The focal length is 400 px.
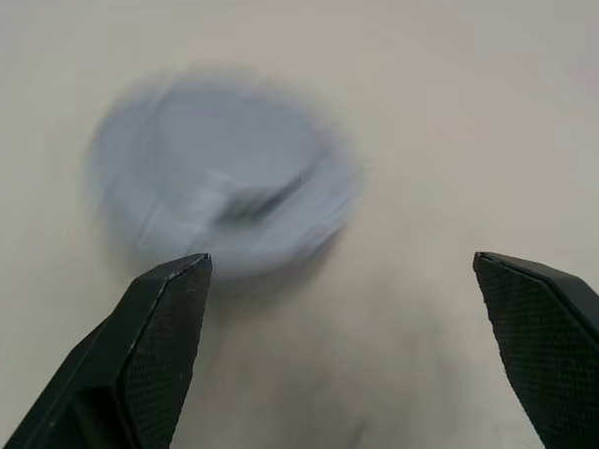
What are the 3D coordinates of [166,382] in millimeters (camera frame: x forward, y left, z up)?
(70, 24, -29)

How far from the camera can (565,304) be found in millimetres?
67

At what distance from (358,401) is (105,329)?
0.277 feet

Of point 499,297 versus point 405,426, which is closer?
point 499,297

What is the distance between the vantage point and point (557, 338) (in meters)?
0.068

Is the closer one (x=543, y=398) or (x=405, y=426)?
(x=543, y=398)

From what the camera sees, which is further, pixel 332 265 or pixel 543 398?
pixel 332 265

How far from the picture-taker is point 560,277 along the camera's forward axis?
0.074m

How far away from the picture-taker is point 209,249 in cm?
12.7

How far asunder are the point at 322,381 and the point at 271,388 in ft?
0.055

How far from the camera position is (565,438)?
6.6 centimetres

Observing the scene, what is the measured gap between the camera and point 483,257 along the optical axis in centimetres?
9.7

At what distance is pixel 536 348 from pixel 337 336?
0.068m

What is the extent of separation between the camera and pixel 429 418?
113 mm

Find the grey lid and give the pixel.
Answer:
(230, 193)

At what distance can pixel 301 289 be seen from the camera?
139 mm

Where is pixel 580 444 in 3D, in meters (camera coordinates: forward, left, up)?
(0.063, -0.046, -0.036)

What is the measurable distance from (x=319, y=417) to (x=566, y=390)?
2.76 inches
